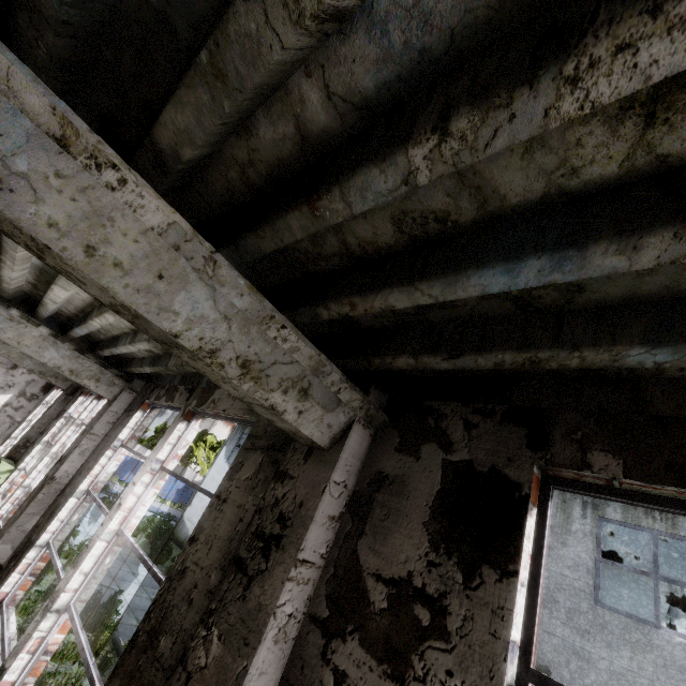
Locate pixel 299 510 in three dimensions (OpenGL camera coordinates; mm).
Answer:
(-269, -1038, -2123)

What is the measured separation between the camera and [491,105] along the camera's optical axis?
87 centimetres

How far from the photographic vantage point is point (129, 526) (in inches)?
163

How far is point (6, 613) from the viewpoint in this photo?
14.7 ft

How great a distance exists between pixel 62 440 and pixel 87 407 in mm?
846

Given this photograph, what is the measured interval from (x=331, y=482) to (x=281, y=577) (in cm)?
56

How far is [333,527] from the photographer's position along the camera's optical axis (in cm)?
213

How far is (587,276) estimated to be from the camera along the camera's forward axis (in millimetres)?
1142

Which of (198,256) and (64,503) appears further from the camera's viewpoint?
(64,503)

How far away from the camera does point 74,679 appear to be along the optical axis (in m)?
5.86

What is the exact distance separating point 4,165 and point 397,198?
144cm

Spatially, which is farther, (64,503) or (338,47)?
(64,503)

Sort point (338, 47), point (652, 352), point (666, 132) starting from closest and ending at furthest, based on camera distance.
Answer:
point (666, 132), point (338, 47), point (652, 352)

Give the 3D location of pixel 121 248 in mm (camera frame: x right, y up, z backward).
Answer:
(-938, 402, -1453)

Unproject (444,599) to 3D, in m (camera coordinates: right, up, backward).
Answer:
(0.47, -1.19, -1.59)

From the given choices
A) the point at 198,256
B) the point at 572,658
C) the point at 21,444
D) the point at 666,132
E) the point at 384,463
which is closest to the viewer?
the point at 666,132

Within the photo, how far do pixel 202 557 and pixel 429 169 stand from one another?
123 inches

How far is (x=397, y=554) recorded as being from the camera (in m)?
1.84

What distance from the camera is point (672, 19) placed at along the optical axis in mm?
651

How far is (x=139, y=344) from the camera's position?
4.42 meters

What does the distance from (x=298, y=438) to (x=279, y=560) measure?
71 cm

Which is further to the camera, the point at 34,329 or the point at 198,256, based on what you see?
the point at 34,329

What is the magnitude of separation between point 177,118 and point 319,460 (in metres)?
1.97
